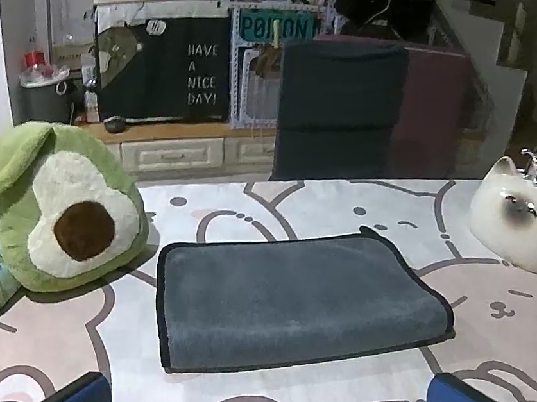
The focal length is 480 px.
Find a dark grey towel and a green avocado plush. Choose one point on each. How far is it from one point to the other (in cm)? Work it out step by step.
Dark grey towel: at (296, 302), depth ≈ 50.7 cm
Green avocado plush: at (65, 209), depth ≈ 47.4 cm
Difference in the image plane ≈ 26.4 cm
Depth difference = 50.7 - 47.4 = 3.3 cm
Distance = sqrt(difference in the image plane^2 + depth difference^2) = sqrt(26.4^2 + 3.3^2) = 26.6 cm
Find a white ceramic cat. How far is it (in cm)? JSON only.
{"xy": [528, 224], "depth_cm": 57.2}
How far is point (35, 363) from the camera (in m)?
0.426
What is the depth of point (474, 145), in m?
2.452
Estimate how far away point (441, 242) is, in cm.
64.1
